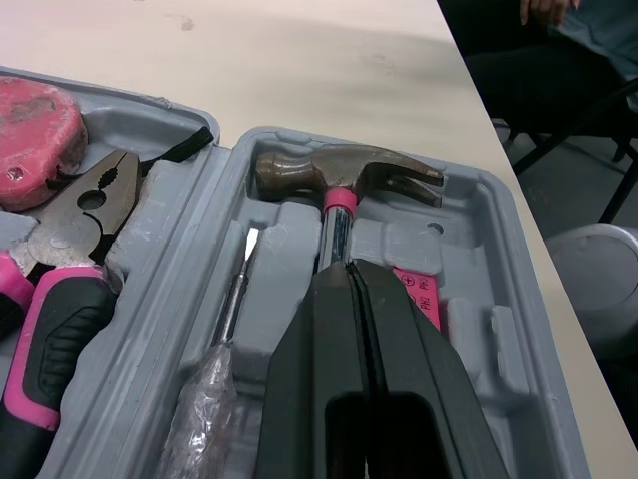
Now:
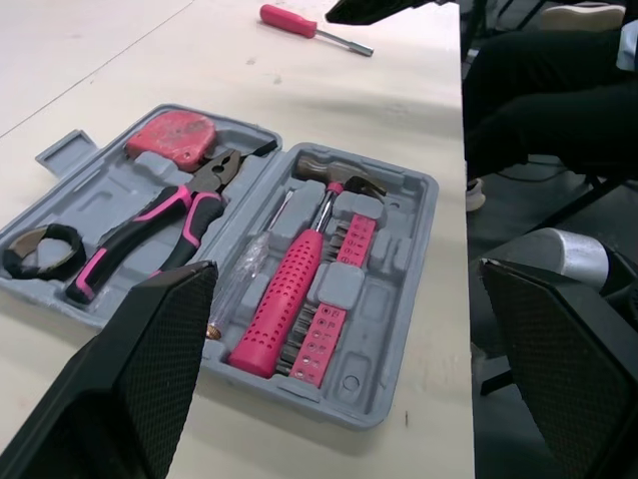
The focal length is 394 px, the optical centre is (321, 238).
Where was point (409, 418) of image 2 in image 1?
out of view
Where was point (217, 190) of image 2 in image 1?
[96, 255]
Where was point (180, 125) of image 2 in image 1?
[1, 109]
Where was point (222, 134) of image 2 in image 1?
[98, 121]
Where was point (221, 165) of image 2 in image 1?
[100, 191]
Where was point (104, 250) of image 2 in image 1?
out of view
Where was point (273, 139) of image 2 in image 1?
[203, 125]
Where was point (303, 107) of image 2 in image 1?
[242, 65]
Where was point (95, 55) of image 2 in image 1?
out of view
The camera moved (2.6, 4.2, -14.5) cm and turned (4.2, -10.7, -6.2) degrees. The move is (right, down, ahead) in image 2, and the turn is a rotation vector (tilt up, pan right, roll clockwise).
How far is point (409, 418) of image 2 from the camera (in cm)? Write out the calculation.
In image 1: out of view, so can't triangulate
Depth by eye ≈ 19.8 cm
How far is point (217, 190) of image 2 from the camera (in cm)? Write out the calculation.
In image 1: (96, 255)
Lens distortion: small
With the camera's turn undone = (96, 255) rotated by (-4.2, 10.7, 6.2) degrees = (182, 263)
Shift in y = 263 − 190 = 73 px
Pixels from centre = 263 − 238 = 25 px
Depth = (focal length × move down − pixels from centre × move ahead) / shift = (394 × 4.2 − 25 × (-14.5)) / 73 = (1654.8 − (-362.5)) / 73 = 2017.3 / 73 = 27.6 cm
